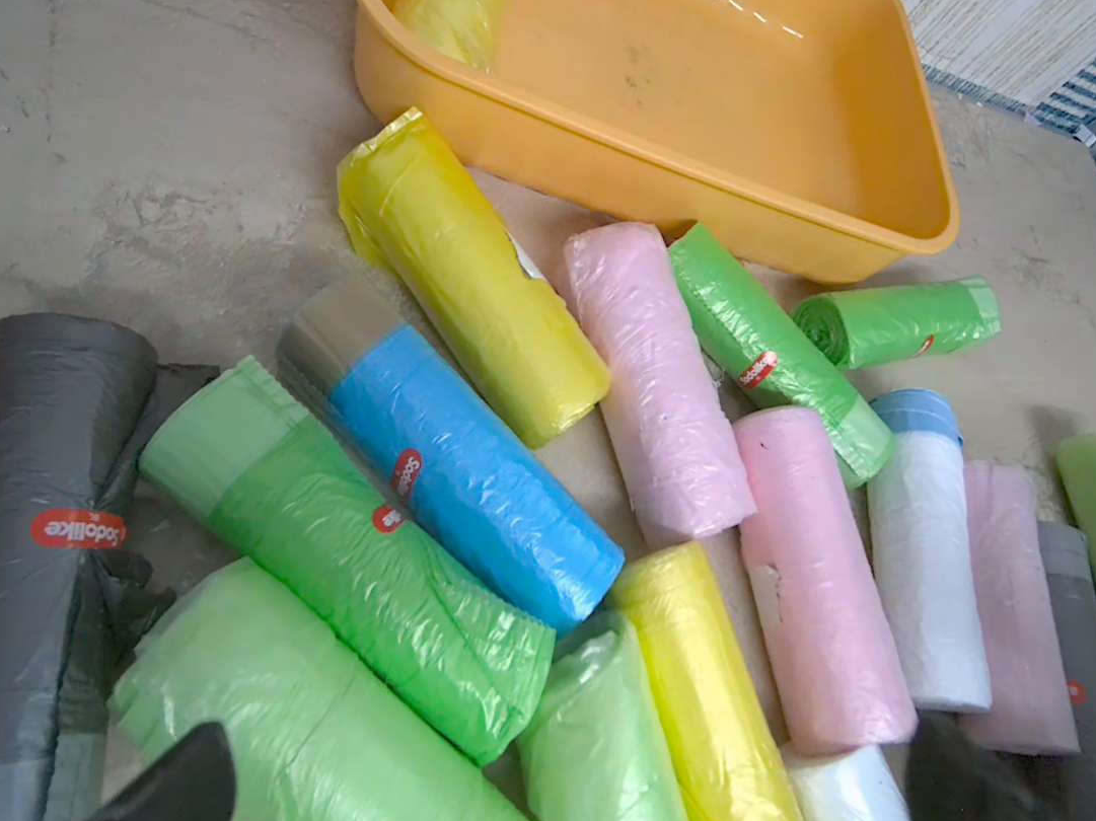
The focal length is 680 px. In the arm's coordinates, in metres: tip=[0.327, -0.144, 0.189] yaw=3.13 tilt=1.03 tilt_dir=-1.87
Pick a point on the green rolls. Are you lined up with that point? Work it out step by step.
Green rolls: at (349, 750)
Where the gripper would land if lowered vertically: (390, 752)
Offset right in the image ≈ -0.012 m
Offset up in the image ≈ 0.001 m
Image right, in the arm's axes = (cos(yaw), sin(yaw)) = (cos(3.13), sin(3.13)) = (-1.000, 0.012)
Image up, in the arm's axes = (-sin(yaw), cos(yaw)) = (-0.012, -1.000)
Move = offset right × image right + offset up × image up = -0.012 × (-1.000, 0.012) + 0.001 × (-0.012, -1.000) = (0.012, -0.001) m
Goal = tip + move = (0.327, -0.144) + (0.012, -0.001) = (0.339, -0.145) m
Distance to move = √(0.012² + (-0.001)²) = 0.012 m
Lined up (within 0.02 m)? 0.012 < 0.02, so yes
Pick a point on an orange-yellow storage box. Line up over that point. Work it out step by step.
Orange-yellow storage box: at (685, 46)
Where the gripper would land if lowered vertically: (390, 752)
Offset right in the image ≈ 0.151 m
Offset up in the image ≈ 0.387 m
Image right, in the arm's axes = (cos(yaw), sin(yaw)) = (cos(3.13), sin(3.13)) = (-1.000, 0.012)
Image up, in the arm's axes = (-sin(yaw), cos(yaw)) = (-0.012, -1.000)
Move = offset right × image right + offset up × image up = 0.151 × (-1.000, 0.012) + 0.387 × (-0.012, -1.000) = (-0.156, -0.385) m
Goal = tip + move = (0.327, -0.144) + (-0.156, -0.385) = (0.171, -0.529) m
Distance to move = √((-0.156)² + (-0.385)²) = 0.415 m
Lined up before moving (within 0.02 m)? 0.415 ≥ 0.02, so no
